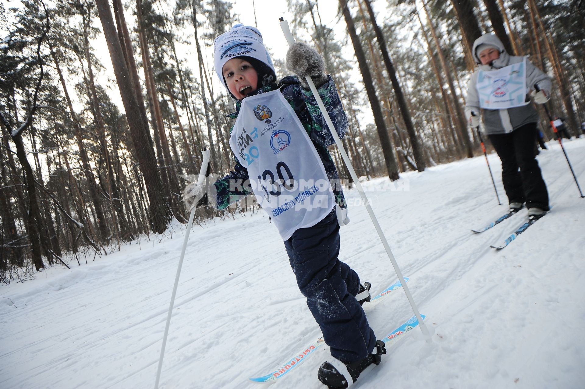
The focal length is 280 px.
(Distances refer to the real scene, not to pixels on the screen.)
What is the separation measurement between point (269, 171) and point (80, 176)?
14646 mm

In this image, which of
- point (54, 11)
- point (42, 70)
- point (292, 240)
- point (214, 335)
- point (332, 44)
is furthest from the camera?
point (332, 44)

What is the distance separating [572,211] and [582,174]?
6.40 feet

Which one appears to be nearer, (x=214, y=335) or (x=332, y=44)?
(x=214, y=335)

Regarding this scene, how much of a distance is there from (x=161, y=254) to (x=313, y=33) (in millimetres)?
14267

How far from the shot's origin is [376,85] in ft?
61.5

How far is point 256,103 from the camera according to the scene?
148cm

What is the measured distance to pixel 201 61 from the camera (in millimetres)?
14336

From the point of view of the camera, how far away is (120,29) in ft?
33.5

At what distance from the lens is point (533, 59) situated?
16859mm

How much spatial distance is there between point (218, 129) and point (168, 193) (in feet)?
28.0

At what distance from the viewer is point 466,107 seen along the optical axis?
3445 mm

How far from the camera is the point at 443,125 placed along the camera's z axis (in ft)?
92.7

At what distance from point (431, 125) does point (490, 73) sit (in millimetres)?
31777

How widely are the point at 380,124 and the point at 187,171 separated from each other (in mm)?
9027

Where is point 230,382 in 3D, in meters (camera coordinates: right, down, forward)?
(-0.34, 1.04, 1.52)

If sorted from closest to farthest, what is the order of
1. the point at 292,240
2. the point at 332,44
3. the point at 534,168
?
1. the point at 292,240
2. the point at 534,168
3. the point at 332,44

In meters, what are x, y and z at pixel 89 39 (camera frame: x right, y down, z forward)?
(-8.99, -6.89, 12.23)

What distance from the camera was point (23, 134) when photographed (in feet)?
25.2

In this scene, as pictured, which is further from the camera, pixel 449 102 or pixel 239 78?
pixel 449 102

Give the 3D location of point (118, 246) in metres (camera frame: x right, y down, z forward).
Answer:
(-4.24, 1.27, 6.73)

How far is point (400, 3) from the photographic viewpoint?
360 inches

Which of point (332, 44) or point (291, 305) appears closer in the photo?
point (291, 305)
